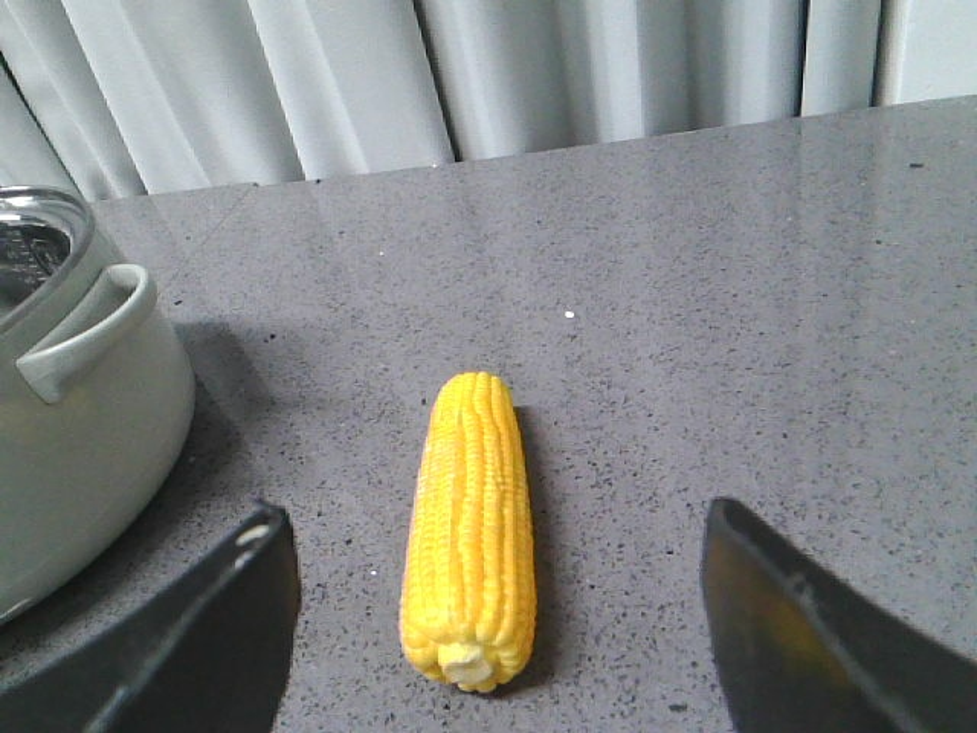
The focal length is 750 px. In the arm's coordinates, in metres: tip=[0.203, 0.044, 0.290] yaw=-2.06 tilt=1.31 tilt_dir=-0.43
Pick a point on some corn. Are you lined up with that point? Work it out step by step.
Corn: at (469, 584)
Spot straight below the gripper: below the image
Gap right in the image ≈ -0.038 m
Gap up in the image ≈ 0.093 m
Image right, in the arm's axes = (cos(yaw), sin(yaw)) = (cos(-2.06), sin(-2.06)) = (-0.470, -0.883)
Image up, in the arm's axes = (-sin(yaw), cos(yaw)) = (0.883, -0.470)
Move = gap right × image right + gap up × image up = -0.038 × (-0.470, -0.883) + 0.093 × (0.883, -0.470) = (0.100, -0.010) m
Goal = tip + move = (0.203, 0.044) + (0.100, -0.010) = (0.303, 0.034) m
Distance to move = √(0.100² + (-0.010)²) = 0.100 m
Lined up (within 0.02 m)? 0.100 ≥ 0.02, so no
